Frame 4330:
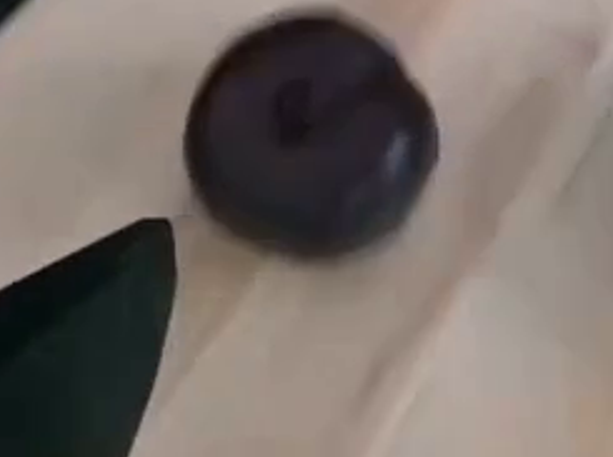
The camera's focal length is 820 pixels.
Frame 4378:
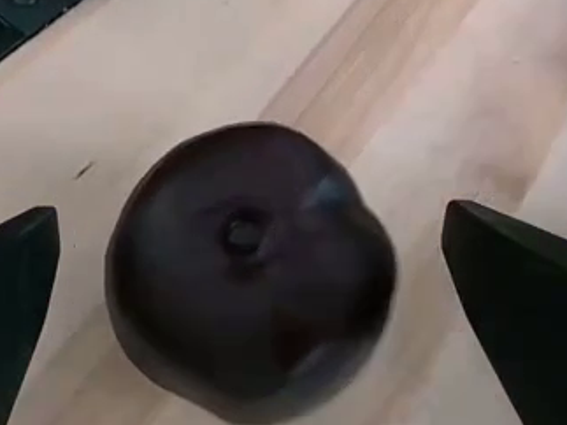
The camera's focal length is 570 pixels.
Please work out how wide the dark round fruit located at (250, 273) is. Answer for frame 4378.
5.0 centimetres

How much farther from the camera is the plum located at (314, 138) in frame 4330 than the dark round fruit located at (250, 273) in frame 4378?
7.0 centimetres

